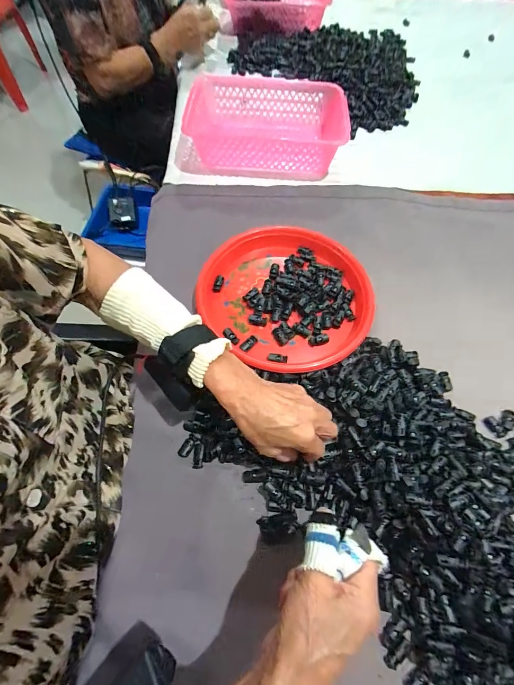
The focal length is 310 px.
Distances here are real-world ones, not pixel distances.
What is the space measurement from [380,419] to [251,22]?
1.18 m

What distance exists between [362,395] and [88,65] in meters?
0.96

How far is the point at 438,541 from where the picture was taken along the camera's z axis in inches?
12.32

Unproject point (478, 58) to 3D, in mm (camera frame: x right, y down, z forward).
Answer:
(633, -811, 895)

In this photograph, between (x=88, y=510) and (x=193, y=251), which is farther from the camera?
(x=193, y=251)

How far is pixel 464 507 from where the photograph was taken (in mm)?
323

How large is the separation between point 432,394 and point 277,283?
0.873 feet

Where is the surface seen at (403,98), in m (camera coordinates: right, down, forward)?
(0.358, -0.597, 0.765)

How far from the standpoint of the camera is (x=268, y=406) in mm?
302

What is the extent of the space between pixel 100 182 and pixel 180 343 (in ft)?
3.24

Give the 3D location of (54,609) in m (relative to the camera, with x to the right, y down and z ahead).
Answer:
(-0.164, 0.217, 0.255)

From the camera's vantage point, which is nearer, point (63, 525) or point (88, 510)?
point (63, 525)

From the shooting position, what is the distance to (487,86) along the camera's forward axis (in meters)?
0.89

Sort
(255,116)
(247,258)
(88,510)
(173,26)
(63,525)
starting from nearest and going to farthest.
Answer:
(63,525) < (88,510) < (247,258) < (255,116) < (173,26)

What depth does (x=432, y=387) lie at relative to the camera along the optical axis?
16.20 inches

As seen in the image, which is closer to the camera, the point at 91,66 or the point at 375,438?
the point at 375,438

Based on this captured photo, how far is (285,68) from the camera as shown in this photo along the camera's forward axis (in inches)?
33.53

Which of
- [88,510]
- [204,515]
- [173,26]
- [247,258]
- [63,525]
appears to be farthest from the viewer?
[173,26]

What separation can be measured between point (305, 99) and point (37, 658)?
915 mm

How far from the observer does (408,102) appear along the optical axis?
2.524 ft

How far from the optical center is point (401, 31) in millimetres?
957

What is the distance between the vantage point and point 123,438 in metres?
0.37

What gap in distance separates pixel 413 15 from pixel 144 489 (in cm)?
147.8
